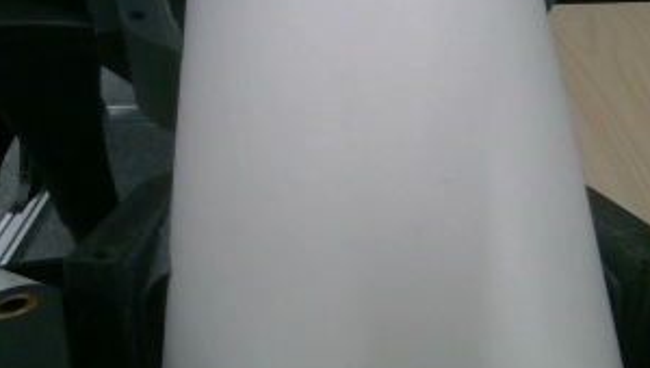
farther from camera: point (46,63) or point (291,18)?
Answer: point (46,63)
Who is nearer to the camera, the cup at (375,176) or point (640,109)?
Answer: the cup at (375,176)
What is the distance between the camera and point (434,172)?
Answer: 5.9 centimetres
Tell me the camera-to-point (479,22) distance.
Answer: 6.6 centimetres
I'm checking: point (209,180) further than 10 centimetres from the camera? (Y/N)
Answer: N
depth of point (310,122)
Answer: 6.0 centimetres
